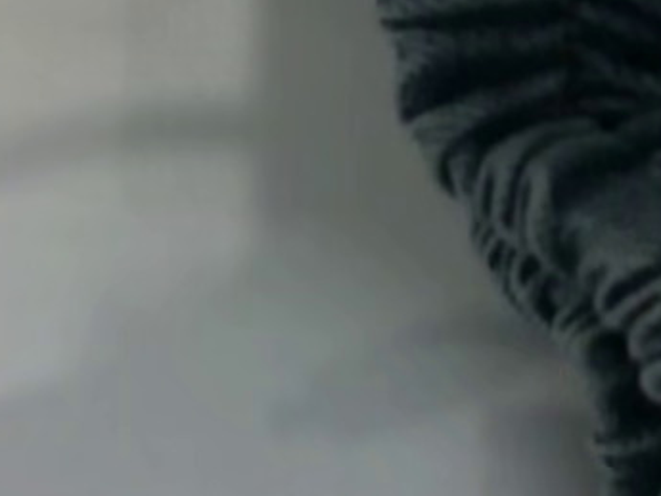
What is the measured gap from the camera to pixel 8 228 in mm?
131

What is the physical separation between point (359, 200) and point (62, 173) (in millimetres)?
33

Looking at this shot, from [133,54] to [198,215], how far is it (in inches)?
0.74

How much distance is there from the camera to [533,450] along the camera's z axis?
0.456ft

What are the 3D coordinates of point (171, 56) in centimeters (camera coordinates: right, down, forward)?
(-1.7, -2.1, 12.8)

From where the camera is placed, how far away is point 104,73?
0.128 metres

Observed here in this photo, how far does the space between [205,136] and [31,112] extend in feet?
0.063

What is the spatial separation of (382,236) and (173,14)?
34 mm

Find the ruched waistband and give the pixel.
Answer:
[654, 238]

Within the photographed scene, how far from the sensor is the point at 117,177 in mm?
130

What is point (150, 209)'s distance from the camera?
13.1cm

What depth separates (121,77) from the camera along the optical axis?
5.06 inches

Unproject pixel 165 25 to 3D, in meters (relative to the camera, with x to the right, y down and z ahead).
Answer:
(-0.018, -0.024, 0.128)

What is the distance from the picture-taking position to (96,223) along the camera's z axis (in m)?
0.131

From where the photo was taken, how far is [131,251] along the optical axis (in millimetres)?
132
